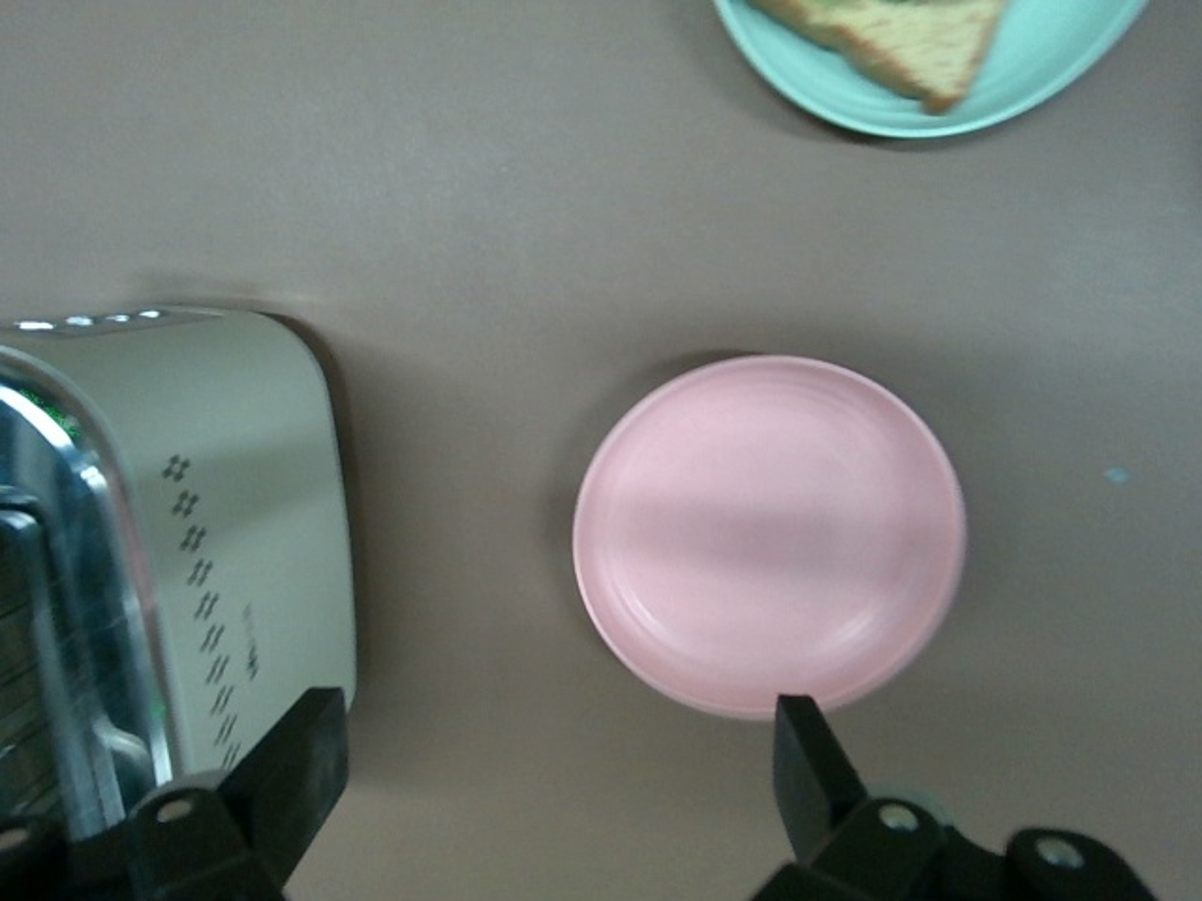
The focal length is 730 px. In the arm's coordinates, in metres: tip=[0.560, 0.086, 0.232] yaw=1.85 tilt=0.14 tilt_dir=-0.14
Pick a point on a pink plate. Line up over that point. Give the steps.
Pink plate: pixel (770, 535)
Spot straight below the gripper: (612, 482)
Offset right in the picture ≈ 0.086 m
Offset up in the picture ≈ -0.032 m
Picture right, in the arm's axes = (cos(yaw), sin(yaw)) = (cos(1.85), sin(1.85)) = (-0.276, 0.961)
Picture up, in the arm's axes = (-sin(yaw), cos(yaw)) = (-0.961, -0.276)
Move = offset right × picture right + offset up × picture up = 0.086 × (-0.276, 0.961) + (-0.032) × (-0.961, -0.276) = (0.007, 0.091) m
Goal = tip + move = (0.560, 0.086) + (0.007, 0.091) = (0.567, 0.177) m
Distance to move = √(0.007² + 0.091²) = 0.091 m
Lined up before moving (within 0.02 m)? 0.091 ≥ 0.02, so no
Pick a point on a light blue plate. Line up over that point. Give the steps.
Light blue plate: pixel (1048, 38)
Spot straight below the gripper: (612, 482)
Offset right in the picture ≈ 0.197 m
Offset up in the picture ≈ 0.206 m
Picture right, in the arm's axes = (cos(yaw), sin(yaw)) = (cos(1.85), sin(1.85)) = (-0.276, 0.961)
Picture up, in the arm's axes = (-sin(yaw), cos(yaw)) = (-0.961, -0.276)
Move = offset right × picture right + offset up × picture up = 0.197 × (-0.276, 0.961) + 0.206 × (-0.961, -0.276) = (-0.252, 0.132) m
Goal = tip + move = (0.560, 0.086) + (-0.252, 0.132) = (0.308, 0.218) m
Distance to move = √((-0.252)² + 0.132²) = 0.284 m
Lined up before moving (within 0.02 m)? 0.284 ≥ 0.02, so no
